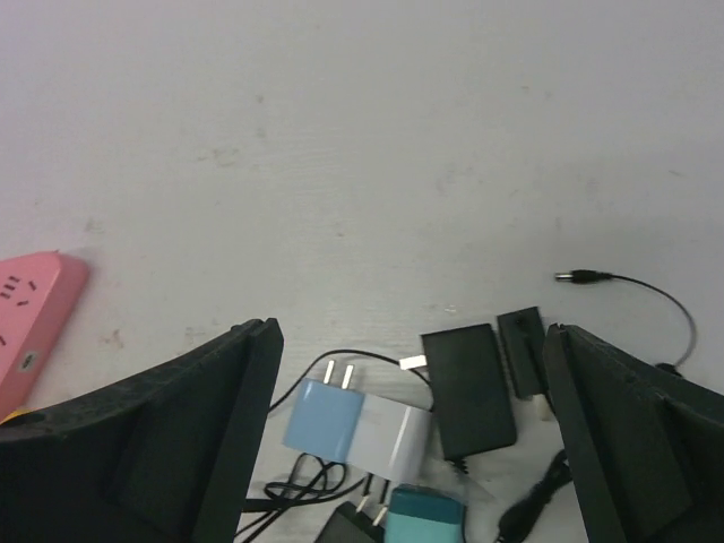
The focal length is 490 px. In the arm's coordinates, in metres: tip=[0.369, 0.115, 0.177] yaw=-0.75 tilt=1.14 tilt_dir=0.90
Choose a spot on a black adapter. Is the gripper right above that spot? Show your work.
Black adapter: at (468, 388)
Where the gripper would land: (456, 365)
Error right in the picture ~ 0.008 m
Error up in the picture ~ -0.013 m
Picture right, in the arm's axes = (cos(yaw), sin(yaw)) = (cos(-0.75), sin(-0.75)) = (0.732, -0.682)
Picture up, in the arm's axes = (-sin(yaw), cos(yaw)) = (0.682, 0.732)
Move = error right * picture right + error up * picture up = 0.008 * (0.732, -0.682) + (-0.013) * (0.682, 0.732) = (-0.003, -0.015) m
Goal = tip + move = (0.369, 0.115) + (-0.003, -0.015) = (0.366, 0.100) m
Distance to move = sqrt((-0.003)**2 + (-0.015)**2) = 0.015 m
Lined up (within 0.02 m)? 0.015 < 0.02, so yes
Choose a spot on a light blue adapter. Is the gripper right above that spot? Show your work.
Light blue adapter: at (352, 423)
Where the gripper would land: (456, 365)
Error right in the picture ~ -0.062 m
Error up in the picture ~ -0.033 m
Picture right, in the arm's axes = (cos(yaw), sin(yaw)) = (cos(-0.75), sin(-0.75)) = (0.732, -0.682)
Picture up, in the arm's axes = (-sin(yaw), cos(yaw)) = (0.682, 0.732)
Move = error right * picture right + error up * picture up = -0.062 * (0.732, -0.682) + (-0.033) * (0.682, 0.732) = (-0.068, 0.018) m
Goal = tip + move = (0.369, 0.115) + (-0.068, 0.018) = (0.301, 0.133) m
Distance to move = sqrt((-0.068)**2 + 0.018**2) = 0.070 m
Lined up (within 0.02 m)? 0.070 >= 0.02, so no
